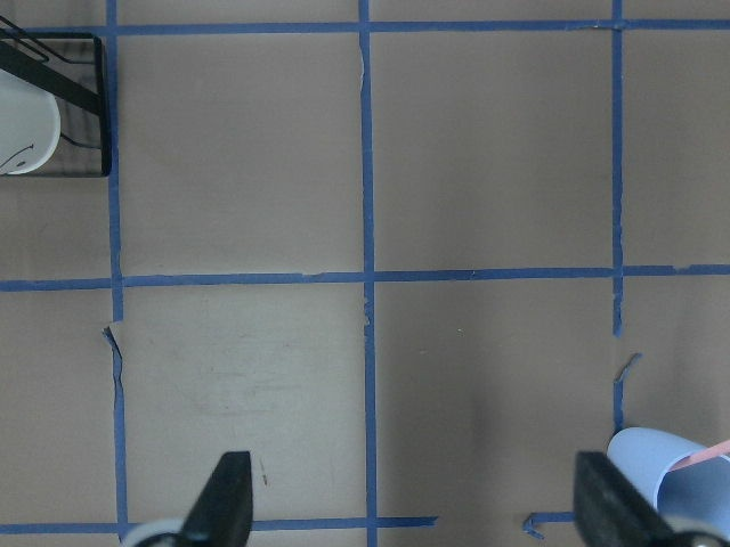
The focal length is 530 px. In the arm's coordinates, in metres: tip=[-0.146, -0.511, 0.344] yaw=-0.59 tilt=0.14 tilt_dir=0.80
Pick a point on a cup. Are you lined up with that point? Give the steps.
Cup: at (690, 496)
Where the gripper would land: (376, 345)
Gap right in the picture ≈ 0.272 m
Gap up in the picture ≈ -0.135 m
Picture right, in the arm's axes = (cos(yaw), sin(yaw)) = (cos(-0.59), sin(-0.59)) = (0.831, -0.556)
Picture up, in the arm's axes = (-sin(yaw), cos(yaw)) = (0.556, 0.831)
Move = gap right · picture right + gap up · picture up = 0.272 · (0.831, -0.556) + (-0.135) · (0.556, 0.831) = (0.151, -0.263) m
Goal = tip + move = (-0.146, -0.511) + (0.151, -0.263) = (0.005, -0.774) m
Length of the move = √(0.151² + (-0.263)²) = 0.303 m
Lined up (within 0.02 m)? 0.303 ≥ 0.02, so no
